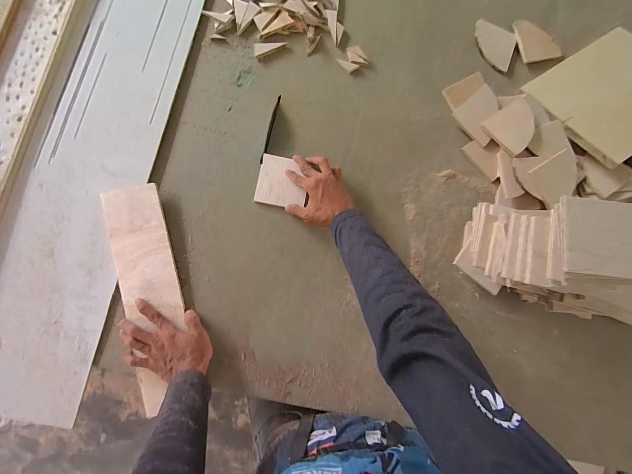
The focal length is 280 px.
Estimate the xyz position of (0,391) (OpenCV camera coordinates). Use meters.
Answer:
(-0.543, 0.266, 0.484)

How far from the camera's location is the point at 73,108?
536mm

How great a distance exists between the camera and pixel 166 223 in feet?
1.79

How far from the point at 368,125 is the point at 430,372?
488mm

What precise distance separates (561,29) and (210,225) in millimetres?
929

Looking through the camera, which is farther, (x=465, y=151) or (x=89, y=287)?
(x=465, y=151)

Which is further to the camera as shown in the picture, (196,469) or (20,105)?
(20,105)

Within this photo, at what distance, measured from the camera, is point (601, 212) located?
368mm

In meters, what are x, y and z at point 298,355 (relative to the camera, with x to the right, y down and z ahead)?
(-0.034, 0.229, 0.547)

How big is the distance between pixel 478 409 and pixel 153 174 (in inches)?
24.42

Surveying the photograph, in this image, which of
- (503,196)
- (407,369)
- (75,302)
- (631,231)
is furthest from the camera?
(503,196)

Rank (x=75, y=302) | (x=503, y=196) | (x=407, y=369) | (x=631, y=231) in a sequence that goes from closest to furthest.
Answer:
(x=407, y=369), (x=631, y=231), (x=75, y=302), (x=503, y=196)

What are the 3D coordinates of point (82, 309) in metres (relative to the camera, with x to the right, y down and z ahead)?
(-0.425, 0.133, 0.513)

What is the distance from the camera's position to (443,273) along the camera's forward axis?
0.59 meters

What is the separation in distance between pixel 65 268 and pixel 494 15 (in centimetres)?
105.9

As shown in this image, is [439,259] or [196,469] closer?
[196,469]

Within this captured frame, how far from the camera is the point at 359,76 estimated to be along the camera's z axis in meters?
0.61

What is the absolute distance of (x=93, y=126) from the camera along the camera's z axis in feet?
1.75

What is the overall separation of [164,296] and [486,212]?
626mm

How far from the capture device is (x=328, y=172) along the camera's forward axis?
536 millimetres

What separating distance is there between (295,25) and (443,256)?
1.905 ft

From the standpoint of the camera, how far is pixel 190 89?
0.58 metres

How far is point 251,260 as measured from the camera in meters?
0.56
